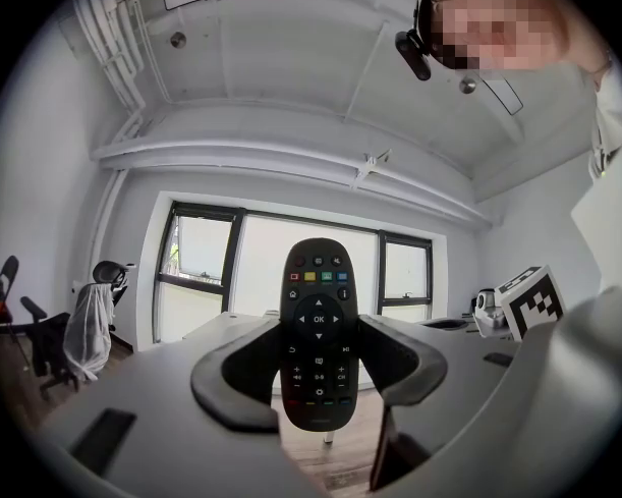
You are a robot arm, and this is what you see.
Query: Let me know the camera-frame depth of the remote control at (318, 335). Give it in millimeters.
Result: Roughly 98 mm from the viewpoint.
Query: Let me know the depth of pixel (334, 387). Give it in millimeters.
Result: Roughly 90 mm from the viewpoint.
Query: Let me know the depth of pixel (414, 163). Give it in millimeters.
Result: Roughly 1615 mm from the viewpoint.
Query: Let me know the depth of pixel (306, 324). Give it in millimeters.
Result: Roughly 100 mm from the viewpoint.
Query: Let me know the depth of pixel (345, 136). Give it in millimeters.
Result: Roughly 1502 mm from the viewpoint.
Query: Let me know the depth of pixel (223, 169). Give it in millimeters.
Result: Roughly 1281 mm from the viewpoint.
